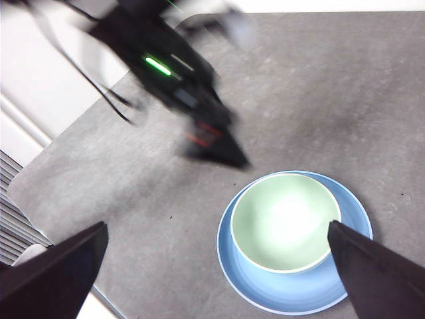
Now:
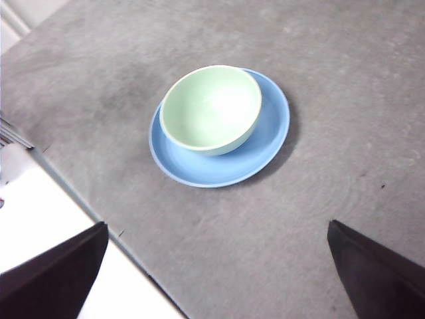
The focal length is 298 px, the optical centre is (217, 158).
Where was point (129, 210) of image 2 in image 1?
[142, 295]
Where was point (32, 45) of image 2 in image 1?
[52, 154]
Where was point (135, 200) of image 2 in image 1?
[147, 285]
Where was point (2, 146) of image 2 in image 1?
[26, 248]
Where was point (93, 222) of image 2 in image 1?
[109, 313]
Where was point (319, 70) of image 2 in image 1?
[299, 143]
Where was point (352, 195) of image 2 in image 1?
hidden
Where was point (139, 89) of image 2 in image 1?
[146, 180]
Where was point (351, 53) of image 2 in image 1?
[324, 126]
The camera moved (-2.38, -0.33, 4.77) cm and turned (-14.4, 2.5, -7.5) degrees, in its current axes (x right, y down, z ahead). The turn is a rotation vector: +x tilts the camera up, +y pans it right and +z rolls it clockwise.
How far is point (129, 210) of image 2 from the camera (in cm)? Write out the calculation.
Same point in image 1: (142, 295)
Lens distortion: small
Without the rotation = (142, 295) rotated by (14.4, -2.5, 7.5) degrees = (122, 203)
Shift in x = 122 - 129 = -7 px, too small to triangulate
Depth by eye ≈ 41.1 cm
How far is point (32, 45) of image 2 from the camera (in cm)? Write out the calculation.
Same point in image 1: (52, 154)
Lens distortion: small
Without the rotation = (52, 154) rotated by (14.4, -2.5, 7.5) degrees = (34, 52)
Shift in y = 52 - 45 = 7 px, too small to triangulate
Depth by eye ≈ 64.7 cm
